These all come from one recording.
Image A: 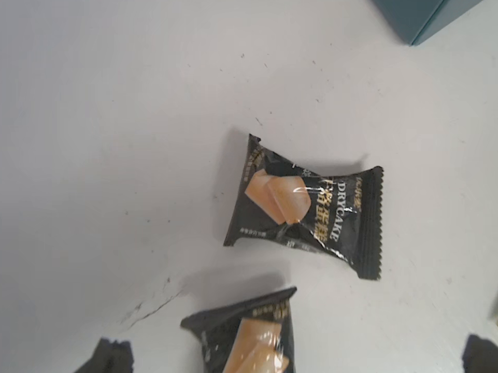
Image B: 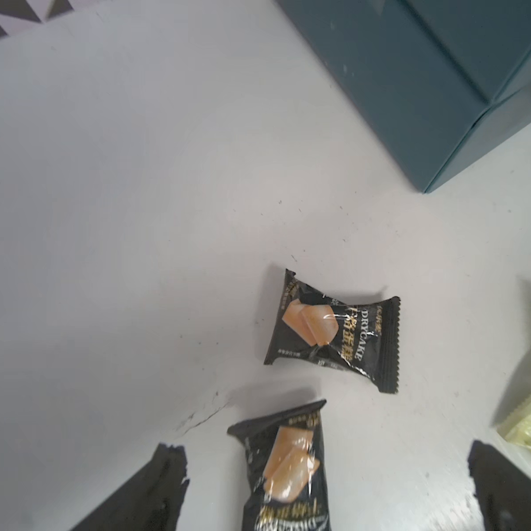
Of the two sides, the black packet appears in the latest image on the right.
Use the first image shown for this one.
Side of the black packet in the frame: right.
